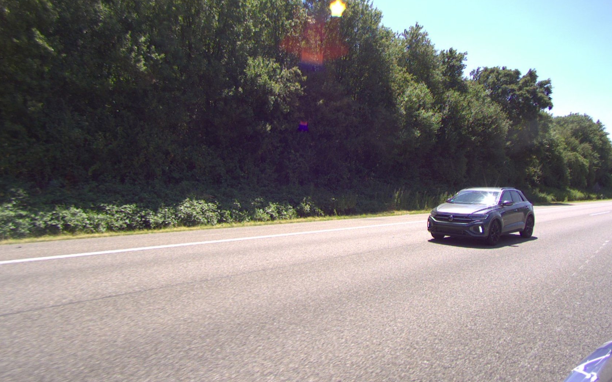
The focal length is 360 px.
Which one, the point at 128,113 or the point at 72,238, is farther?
the point at 128,113

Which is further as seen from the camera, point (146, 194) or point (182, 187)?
point (182, 187)

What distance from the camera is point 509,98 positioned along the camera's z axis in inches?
1665

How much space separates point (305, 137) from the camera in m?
22.9

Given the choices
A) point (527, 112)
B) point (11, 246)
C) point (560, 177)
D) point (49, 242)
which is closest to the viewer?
point (11, 246)

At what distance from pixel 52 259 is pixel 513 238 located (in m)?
11.9

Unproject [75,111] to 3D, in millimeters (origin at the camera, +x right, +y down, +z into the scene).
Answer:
(-9948, -3278, 15342)

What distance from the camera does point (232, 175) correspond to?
20345 mm

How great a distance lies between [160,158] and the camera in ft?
56.3

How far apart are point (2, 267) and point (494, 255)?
9840 mm

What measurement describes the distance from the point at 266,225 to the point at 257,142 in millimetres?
8532

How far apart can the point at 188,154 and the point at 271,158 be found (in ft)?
17.2

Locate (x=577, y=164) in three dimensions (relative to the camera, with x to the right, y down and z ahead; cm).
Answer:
(4546, -430, 6278)

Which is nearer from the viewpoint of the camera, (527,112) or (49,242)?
(49,242)

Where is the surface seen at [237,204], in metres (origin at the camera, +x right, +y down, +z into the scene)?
(-3.23, 0.60, 16.93)

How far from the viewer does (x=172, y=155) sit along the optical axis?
18.1 metres

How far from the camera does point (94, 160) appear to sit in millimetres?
15159

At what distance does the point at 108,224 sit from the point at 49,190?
284cm

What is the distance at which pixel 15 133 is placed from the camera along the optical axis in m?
13.8

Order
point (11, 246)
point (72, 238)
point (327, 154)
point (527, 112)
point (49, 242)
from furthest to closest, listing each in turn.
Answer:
point (527, 112) → point (327, 154) → point (72, 238) → point (49, 242) → point (11, 246)

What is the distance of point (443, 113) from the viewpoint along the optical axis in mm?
34539

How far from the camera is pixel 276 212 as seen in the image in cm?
1764

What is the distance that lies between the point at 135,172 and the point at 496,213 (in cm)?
1462
